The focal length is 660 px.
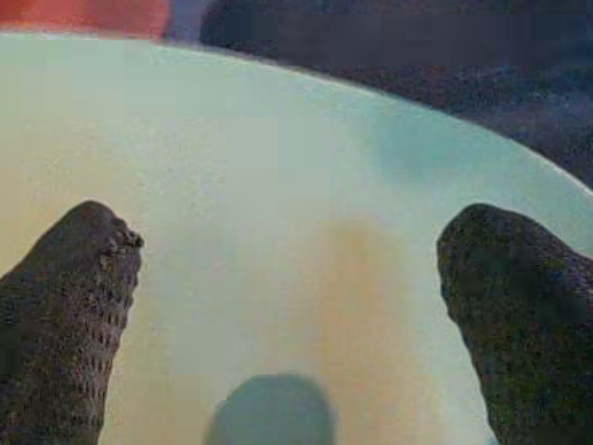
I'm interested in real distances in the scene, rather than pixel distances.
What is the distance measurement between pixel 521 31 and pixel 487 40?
28 millimetres

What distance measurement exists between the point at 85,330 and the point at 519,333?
53 mm

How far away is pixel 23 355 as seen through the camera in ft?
0.214

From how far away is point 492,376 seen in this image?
3.61 inches

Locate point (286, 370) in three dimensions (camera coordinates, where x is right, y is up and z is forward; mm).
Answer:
(-2, -27, 121)

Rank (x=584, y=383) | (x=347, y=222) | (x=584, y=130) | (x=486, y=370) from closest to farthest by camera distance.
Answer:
(x=584, y=383), (x=486, y=370), (x=347, y=222), (x=584, y=130)

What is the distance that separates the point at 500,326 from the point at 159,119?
0.096 meters

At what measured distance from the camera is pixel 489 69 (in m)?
0.521

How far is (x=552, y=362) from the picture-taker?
7.6 centimetres

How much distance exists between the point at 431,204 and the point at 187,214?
5.4 cm

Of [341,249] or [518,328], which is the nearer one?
[518,328]

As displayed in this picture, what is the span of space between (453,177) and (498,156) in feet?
0.043

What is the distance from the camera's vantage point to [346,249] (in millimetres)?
138

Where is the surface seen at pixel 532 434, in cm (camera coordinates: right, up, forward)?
(2.8, -2.5, 8.2)

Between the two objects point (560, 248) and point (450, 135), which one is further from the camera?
point (450, 135)

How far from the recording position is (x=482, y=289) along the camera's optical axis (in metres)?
0.092

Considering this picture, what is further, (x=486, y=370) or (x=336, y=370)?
(x=336, y=370)

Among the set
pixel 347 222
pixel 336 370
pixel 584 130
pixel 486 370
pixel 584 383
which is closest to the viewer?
pixel 584 383

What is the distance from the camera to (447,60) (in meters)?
0.502

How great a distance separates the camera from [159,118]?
0.505 feet

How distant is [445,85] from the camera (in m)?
0.515

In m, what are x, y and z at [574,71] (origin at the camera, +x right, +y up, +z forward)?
(0.224, 0.123, 0.545)

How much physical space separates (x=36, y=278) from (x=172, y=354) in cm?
4.9
